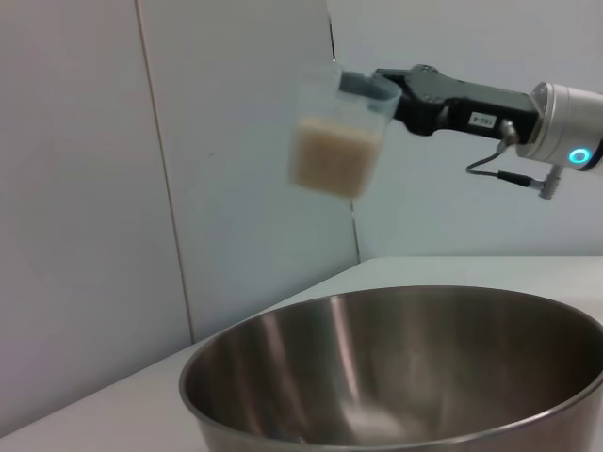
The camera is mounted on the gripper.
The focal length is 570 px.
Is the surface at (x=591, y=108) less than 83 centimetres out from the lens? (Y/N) Y.
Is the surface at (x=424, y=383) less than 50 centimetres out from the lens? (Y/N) Y.
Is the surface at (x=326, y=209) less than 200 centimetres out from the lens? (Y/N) Y.
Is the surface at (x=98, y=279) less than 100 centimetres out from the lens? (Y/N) Y.
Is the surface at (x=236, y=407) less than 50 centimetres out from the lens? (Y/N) Y.
